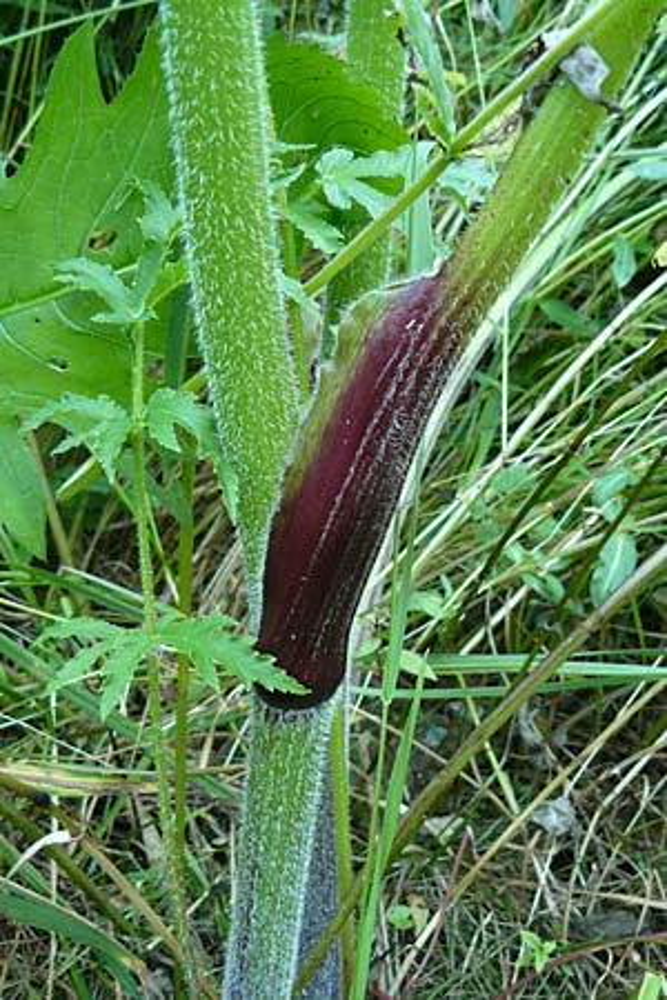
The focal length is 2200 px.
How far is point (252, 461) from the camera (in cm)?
55.8
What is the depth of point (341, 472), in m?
0.540
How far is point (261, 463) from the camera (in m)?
0.558
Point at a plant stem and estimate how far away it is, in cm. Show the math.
Pixel: (152, 670)
Edge pixels: (138, 323), (192, 990)
Size in the image = sqrt((192 - 138)^2 + (990 - 323)^2) = 669 px
Physical size ≈ 18.7 cm
Distance = focal length * physical size / size in the image = 2200 * 18.7 / 669 = 61.5 cm
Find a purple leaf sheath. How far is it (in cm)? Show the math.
Pixel: (352, 487)
Edge pixels: (276, 705), (445, 270)
Size in the image = sqrt((445 - 276)^2 + (705 - 270)^2) = 467 px
Physical size ≈ 11.5 cm
Distance = focal length * physical size / size in the image = 2200 * 11.5 / 467 = 54.2 cm
